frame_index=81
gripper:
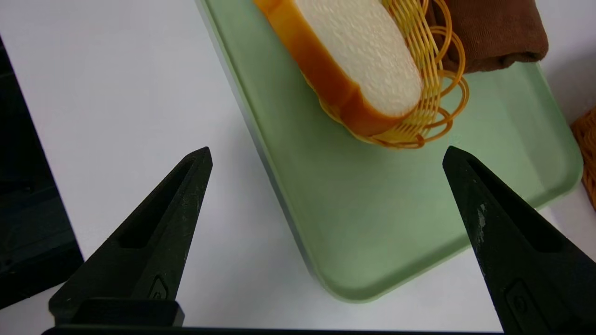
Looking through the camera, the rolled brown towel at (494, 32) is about 22.4 cm away.
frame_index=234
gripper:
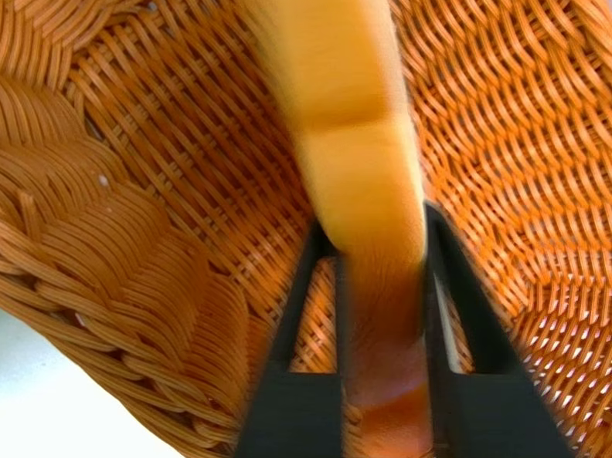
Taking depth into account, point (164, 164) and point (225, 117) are 3.0 cm apart.
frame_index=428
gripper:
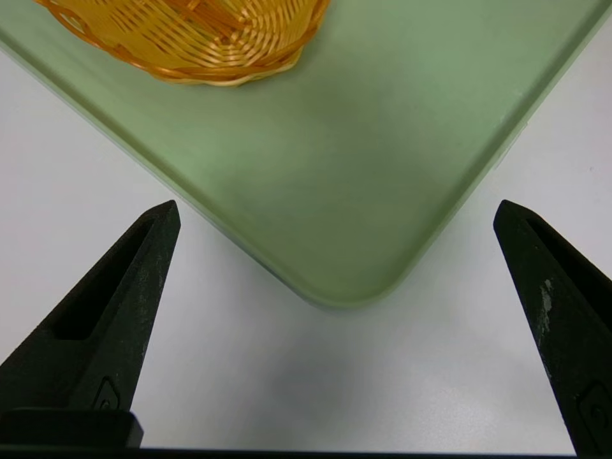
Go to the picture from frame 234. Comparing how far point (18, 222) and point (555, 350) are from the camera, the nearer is point (18, 222).
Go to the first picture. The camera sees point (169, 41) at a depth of 23.7 cm.
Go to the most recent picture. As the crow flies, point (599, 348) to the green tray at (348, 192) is 15.1 cm.
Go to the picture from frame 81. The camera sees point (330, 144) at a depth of 24.6 cm.
